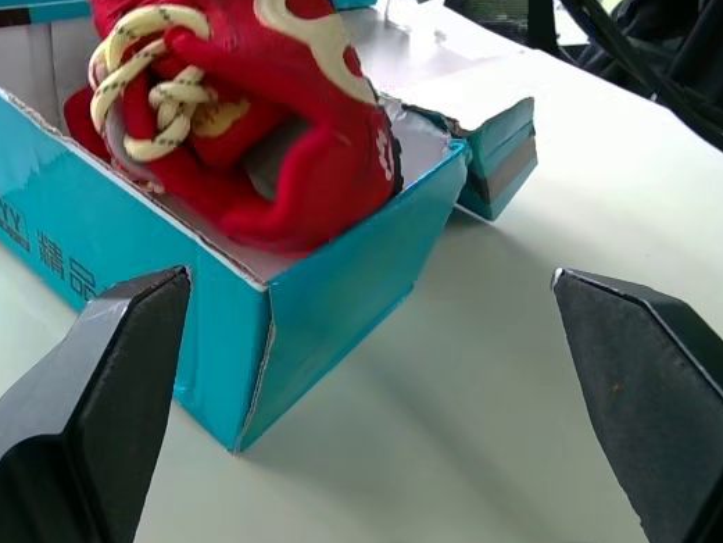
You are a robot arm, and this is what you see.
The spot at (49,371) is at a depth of 2.5 in.
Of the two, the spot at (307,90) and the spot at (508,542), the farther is the spot at (508,542).
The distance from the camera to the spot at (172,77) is 6.4 in.
